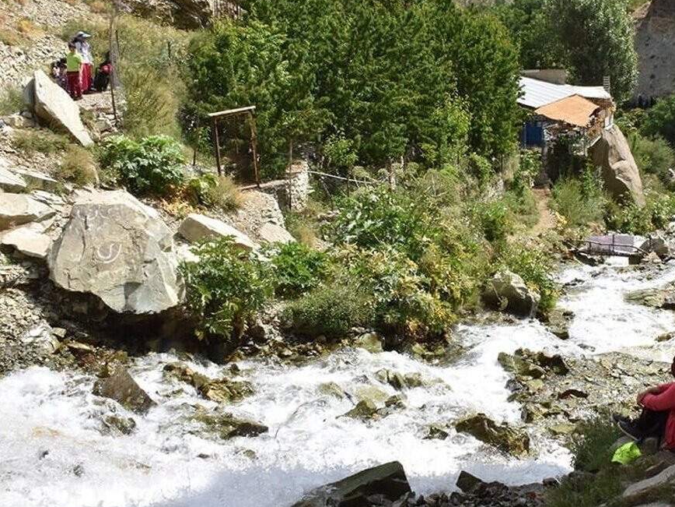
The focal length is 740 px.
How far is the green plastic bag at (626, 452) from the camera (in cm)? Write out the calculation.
Edge pixels: (611, 462), (638, 444)
True span ≈ 30.2 cm
Span in pixels = sqrt((638 - 611)^2 + (462 - 444)^2) = 32 px
Distance = focal length * true span / span in pixels = 740 * 30.2 / 32 = 698.4 cm
